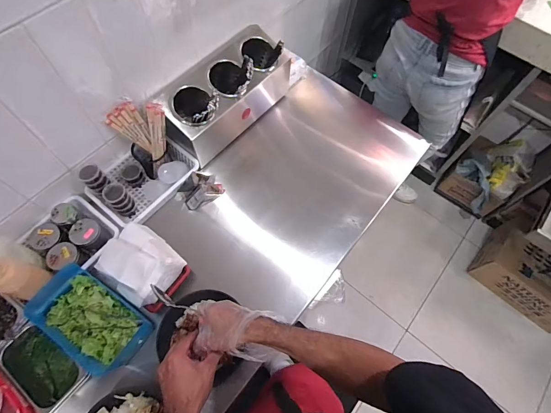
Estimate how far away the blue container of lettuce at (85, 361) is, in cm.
68.1
